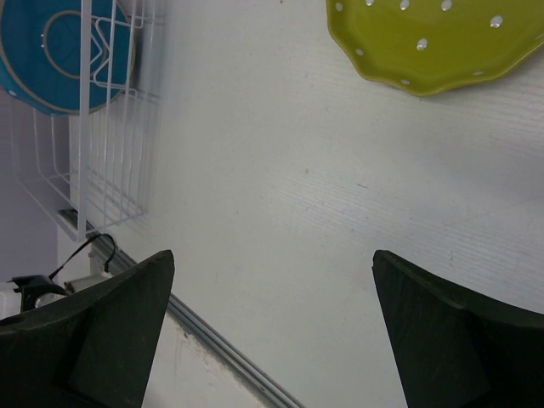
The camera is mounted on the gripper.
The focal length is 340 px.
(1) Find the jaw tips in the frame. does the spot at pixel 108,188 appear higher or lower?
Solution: higher
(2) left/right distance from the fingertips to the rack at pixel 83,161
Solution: 0.248 m to the left
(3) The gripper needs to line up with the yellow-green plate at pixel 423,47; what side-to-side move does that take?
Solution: 0.114 m to the right
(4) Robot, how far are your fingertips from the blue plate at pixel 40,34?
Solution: 0.432 m
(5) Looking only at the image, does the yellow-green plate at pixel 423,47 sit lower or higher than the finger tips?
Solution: higher
